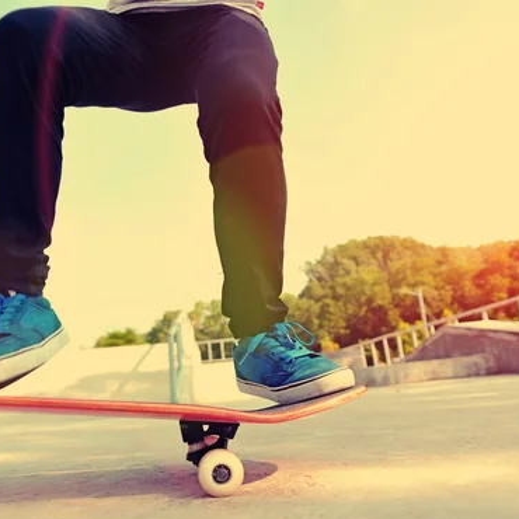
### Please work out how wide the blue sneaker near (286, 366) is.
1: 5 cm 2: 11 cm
2: 11 cm

